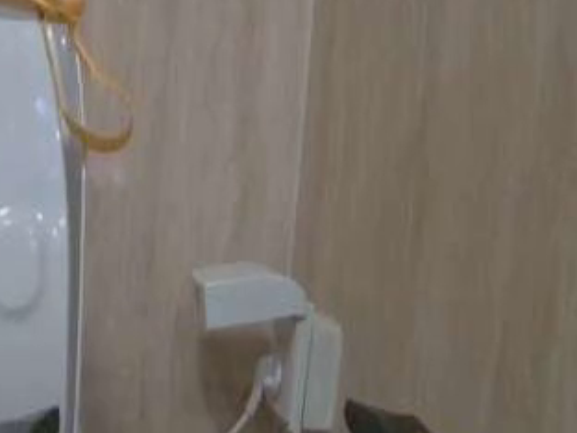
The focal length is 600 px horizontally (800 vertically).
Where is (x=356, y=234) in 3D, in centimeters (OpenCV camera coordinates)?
(7.3, 1.5, 71.0)

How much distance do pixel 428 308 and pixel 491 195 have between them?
0.10 meters

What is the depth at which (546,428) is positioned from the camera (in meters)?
0.44

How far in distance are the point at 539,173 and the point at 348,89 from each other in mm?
328

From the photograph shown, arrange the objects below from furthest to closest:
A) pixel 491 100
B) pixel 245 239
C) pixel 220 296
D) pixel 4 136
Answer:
pixel 245 239, pixel 220 296, pixel 491 100, pixel 4 136

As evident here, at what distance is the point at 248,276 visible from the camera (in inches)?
26.02

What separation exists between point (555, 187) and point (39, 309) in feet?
1.18

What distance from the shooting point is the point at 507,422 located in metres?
0.47

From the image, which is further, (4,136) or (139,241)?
(139,241)

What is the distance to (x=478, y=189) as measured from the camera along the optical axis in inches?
20.91

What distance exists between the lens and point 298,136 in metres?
0.78

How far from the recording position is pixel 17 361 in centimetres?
31.9

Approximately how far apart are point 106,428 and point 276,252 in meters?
0.26

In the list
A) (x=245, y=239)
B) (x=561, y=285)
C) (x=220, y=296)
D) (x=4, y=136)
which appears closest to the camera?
(x=4, y=136)

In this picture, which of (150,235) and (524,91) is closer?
(524,91)

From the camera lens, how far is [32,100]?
345 millimetres

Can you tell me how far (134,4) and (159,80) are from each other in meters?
0.08

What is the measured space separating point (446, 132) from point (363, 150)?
15.0 cm

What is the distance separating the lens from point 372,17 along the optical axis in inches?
28.74

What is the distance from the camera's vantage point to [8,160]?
13.20 inches

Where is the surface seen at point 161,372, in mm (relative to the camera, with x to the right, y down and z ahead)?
(-151, 139, 691)

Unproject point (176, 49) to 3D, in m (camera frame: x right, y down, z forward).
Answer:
(-0.139, -0.154, 0.723)

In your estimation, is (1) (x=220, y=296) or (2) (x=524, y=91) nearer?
(2) (x=524, y=91)
